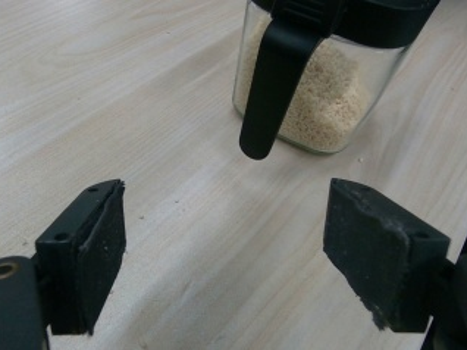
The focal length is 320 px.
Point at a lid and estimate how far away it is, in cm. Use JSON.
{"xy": [381, 24], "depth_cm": 11.2}
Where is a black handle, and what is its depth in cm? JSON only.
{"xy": [306, 18], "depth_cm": 11.0}
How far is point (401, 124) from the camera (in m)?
0.195
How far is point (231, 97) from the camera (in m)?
0.202
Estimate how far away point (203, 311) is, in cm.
12.6
